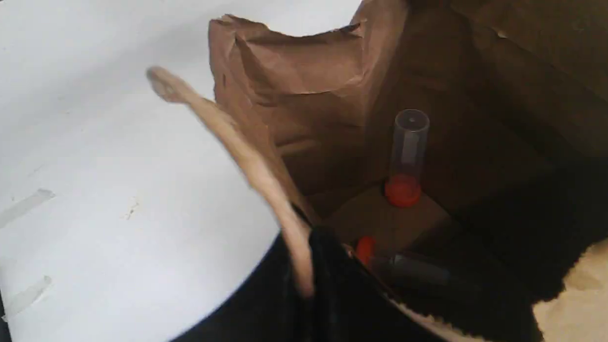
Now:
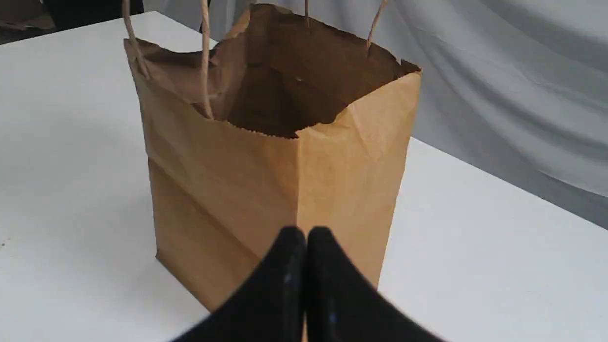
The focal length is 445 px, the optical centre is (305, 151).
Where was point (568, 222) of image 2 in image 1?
out of view
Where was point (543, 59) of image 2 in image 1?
out of view
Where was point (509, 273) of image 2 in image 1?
out of view
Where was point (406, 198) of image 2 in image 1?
out of view
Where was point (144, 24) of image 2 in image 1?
out of view
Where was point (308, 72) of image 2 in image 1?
[523, 26]
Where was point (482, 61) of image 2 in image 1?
out of view
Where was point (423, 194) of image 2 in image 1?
out of view
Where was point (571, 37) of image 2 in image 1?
out of view
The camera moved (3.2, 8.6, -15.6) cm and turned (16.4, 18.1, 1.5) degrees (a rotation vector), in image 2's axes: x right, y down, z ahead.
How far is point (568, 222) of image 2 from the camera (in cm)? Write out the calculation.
Match in image 1: out of view, so can't triangulate
Depth ≈ 62.6 cm
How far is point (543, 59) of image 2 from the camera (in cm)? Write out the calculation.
Match in image 1: out of view, so can't triangulate
Depth ≈ 113.9 cm
